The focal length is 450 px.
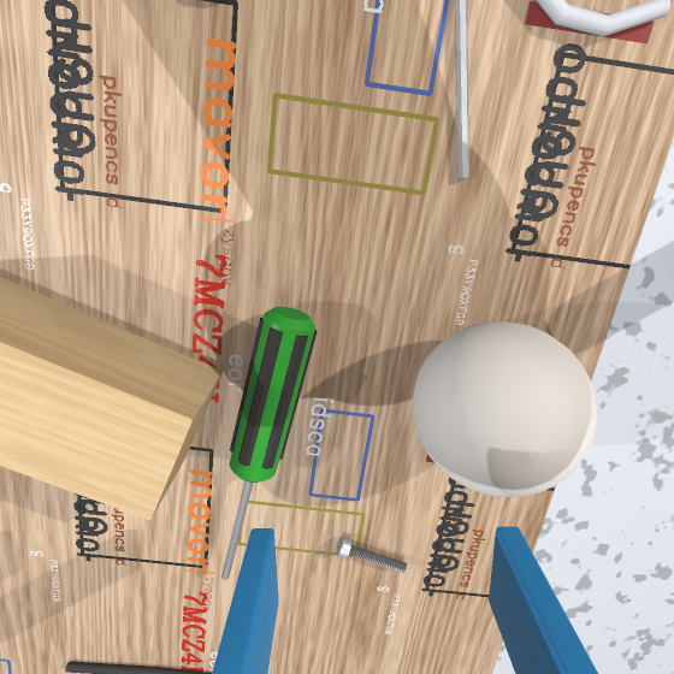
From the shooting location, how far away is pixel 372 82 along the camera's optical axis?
0.529 feet

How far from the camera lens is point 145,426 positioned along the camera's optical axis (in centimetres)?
15.6

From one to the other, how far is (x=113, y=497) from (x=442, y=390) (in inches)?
4.89

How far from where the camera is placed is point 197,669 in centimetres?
25.3

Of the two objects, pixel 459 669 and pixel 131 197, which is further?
pixel 459 669

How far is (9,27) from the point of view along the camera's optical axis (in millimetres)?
156

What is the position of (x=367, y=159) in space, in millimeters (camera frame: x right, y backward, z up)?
(11, -169, 66)

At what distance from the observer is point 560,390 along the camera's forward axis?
13.8 centimetres

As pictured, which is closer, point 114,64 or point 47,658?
point 114,64

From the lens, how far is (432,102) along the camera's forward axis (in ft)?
0.536

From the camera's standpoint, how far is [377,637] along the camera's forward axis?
0.806ft

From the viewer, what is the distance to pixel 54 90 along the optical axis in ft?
0.531

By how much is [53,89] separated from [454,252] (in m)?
0.159

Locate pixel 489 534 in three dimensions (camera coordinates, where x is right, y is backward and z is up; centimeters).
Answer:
(7.5, -22.4, -9.8)

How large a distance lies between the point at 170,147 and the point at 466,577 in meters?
0.241

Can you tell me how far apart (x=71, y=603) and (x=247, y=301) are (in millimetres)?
193
